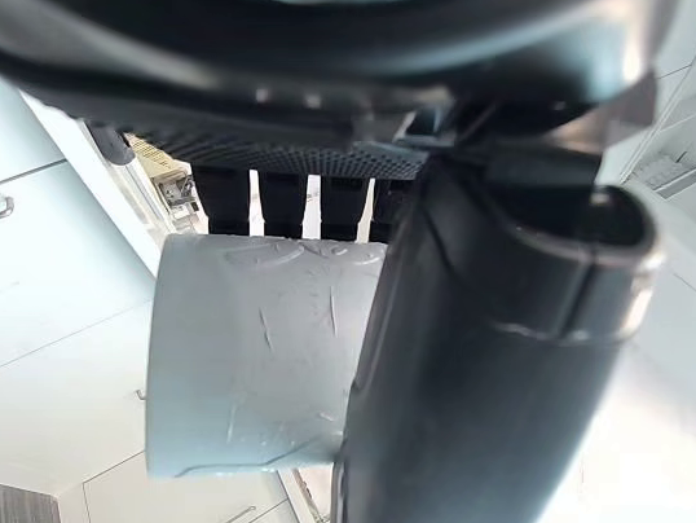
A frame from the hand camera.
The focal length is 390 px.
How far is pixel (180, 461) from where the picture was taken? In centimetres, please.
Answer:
10 centimetres.
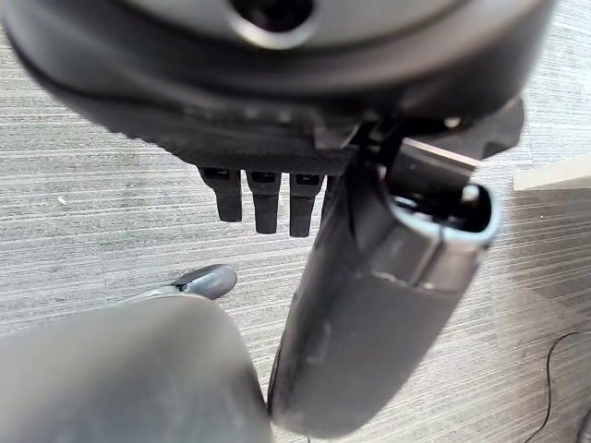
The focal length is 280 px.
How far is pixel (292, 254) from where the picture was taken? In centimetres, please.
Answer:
65 centimetres.
